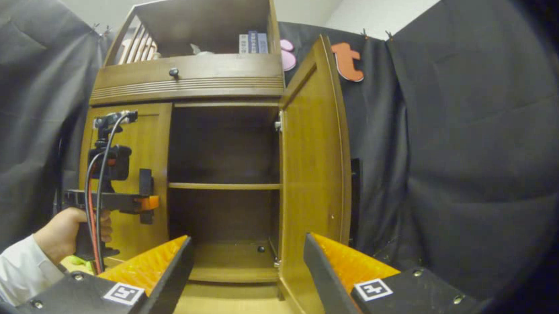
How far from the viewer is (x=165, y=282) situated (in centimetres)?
7.8

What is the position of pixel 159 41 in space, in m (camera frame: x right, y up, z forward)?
(-0.605, 0.692, 0.841)

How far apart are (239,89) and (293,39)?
33.00 inches

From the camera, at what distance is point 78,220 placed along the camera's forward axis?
20.7 centimetres

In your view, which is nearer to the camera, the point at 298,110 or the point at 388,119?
the point at 298,110

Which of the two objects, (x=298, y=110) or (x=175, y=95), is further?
(x=175, y=95)

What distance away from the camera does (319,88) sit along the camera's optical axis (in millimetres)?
283

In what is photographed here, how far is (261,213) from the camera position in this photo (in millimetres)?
827

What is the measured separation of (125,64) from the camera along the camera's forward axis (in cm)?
45.5

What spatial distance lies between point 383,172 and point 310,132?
32.10 inches

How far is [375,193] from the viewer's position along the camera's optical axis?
38.10 inches

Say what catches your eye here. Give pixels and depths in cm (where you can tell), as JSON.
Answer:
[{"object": "bare inner shelf", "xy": [224, 186]}, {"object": "brown wooden shoe cabinet", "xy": [192, 84], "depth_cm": 49.6}]

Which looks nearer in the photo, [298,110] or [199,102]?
[298,110]

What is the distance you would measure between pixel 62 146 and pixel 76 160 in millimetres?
107

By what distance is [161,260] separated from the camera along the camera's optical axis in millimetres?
98

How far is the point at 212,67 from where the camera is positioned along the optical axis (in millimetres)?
516

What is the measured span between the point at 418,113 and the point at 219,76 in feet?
3.28

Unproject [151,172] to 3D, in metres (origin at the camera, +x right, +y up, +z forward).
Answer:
(-0.292, -0.044, 0.429)
